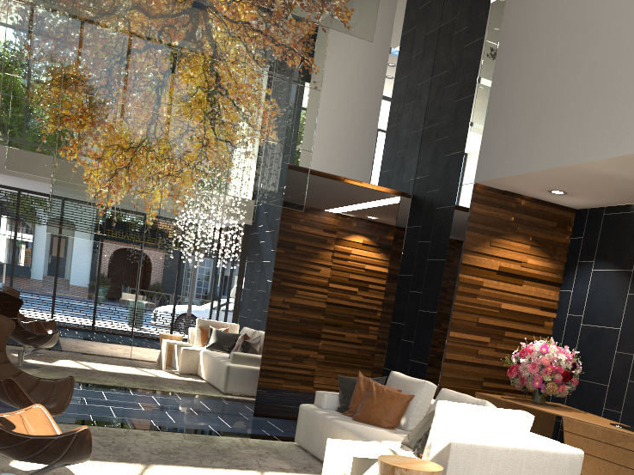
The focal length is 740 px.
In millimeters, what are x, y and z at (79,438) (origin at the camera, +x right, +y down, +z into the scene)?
(-1232, 1019, 3769)

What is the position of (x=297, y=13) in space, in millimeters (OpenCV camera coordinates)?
(-161, -1996, 7637)

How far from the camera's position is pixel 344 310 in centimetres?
1184

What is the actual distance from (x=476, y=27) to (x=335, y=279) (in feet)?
15.1

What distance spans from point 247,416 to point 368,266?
435 centimetres

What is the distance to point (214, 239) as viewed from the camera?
821 centimetres

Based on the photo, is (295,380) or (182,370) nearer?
(182,370)

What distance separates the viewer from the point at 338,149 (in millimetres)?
8720

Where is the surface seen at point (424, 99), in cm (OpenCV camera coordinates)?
(125, -153, 911)

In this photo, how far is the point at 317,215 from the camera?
11738mm

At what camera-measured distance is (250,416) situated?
325 inches

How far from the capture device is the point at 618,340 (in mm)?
7060

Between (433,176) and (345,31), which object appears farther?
(433,176)

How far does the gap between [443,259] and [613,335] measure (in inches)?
75.6

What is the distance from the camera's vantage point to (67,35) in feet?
22.8

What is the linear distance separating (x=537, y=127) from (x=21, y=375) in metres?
4.79

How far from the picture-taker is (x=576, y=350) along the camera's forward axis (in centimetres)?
757

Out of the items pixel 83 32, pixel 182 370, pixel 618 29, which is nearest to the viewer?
pixel 618 29

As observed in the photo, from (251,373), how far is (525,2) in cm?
456

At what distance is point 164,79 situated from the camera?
7193 millimetres

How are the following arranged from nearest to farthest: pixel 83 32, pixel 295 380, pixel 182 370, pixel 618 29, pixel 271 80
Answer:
pixel 618 29 < pixel 83 32 < pixel 271 80 < pixel 182 370 < pixel 295 380

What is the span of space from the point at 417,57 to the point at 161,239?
12.5 ft

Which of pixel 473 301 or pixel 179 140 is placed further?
pixel 473 301
